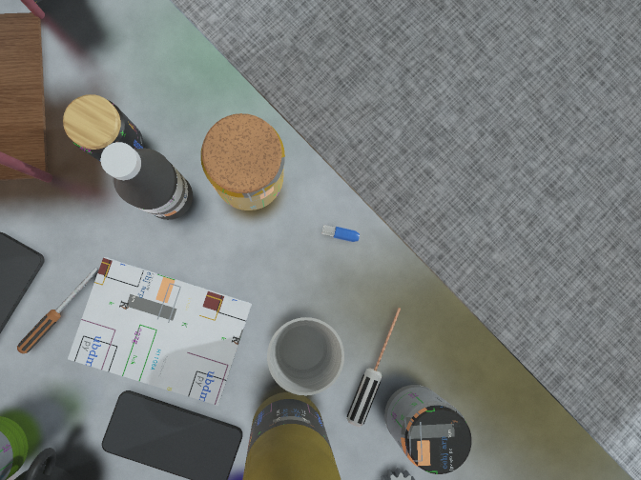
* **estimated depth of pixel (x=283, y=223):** 74 centimeters
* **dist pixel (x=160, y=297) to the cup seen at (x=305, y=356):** 19 centimeters
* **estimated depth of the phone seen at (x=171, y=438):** 71 centimeters
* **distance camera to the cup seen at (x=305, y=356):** 73 centimeters
